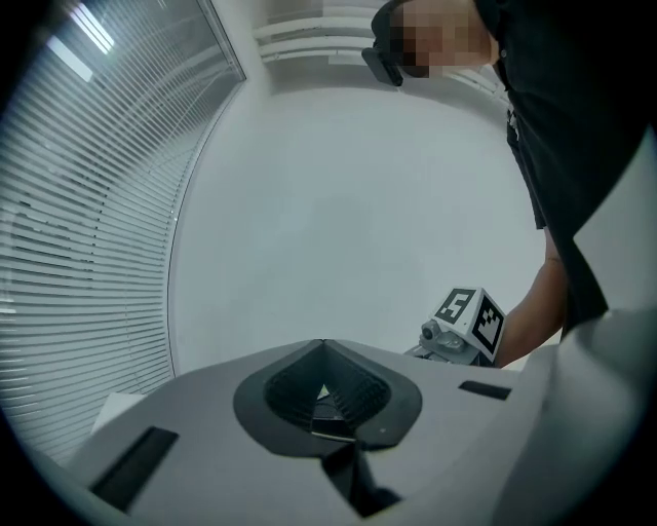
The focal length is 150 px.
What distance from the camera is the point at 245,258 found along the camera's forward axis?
68.4 centimetres

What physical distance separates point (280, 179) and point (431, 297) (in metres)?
0.932

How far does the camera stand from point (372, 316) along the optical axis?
637mm

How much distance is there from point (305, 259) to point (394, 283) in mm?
406

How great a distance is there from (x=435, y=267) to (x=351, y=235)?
42.6 centimetres

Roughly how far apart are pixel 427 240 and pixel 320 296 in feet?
1.833

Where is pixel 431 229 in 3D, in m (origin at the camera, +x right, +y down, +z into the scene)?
(0.499, -0.159, 0.658)

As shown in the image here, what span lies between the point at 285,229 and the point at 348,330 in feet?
1.742

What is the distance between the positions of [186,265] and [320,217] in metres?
0.598

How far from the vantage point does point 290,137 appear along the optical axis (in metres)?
0.746

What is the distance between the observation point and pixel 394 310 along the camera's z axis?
634 millimetres

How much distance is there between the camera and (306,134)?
2.440ft

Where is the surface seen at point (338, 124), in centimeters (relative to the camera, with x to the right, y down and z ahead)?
(6.0, -82.1, 74.2)

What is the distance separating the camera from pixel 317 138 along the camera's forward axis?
73.7cm

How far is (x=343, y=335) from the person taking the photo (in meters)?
0.636

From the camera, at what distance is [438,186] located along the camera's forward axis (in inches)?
26.64

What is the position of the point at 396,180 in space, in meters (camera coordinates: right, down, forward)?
(0.346, -0.415, 0.691)

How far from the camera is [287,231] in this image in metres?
0.689
